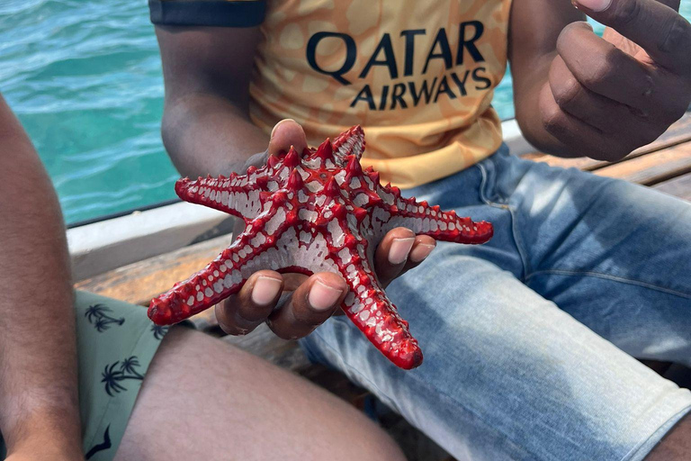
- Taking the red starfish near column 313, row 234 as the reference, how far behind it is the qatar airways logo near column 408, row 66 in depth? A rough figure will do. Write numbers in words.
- twenty-one centimetres
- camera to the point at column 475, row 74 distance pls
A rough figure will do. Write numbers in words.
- ninety-one centimetres
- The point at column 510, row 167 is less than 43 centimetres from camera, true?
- nope
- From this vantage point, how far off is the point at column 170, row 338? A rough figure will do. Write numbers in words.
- seventy-nine centimetres
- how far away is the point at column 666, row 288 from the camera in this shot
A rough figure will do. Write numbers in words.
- eighty-three centimetres
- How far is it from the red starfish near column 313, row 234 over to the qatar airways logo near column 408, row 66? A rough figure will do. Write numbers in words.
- twenty-eight centimetres
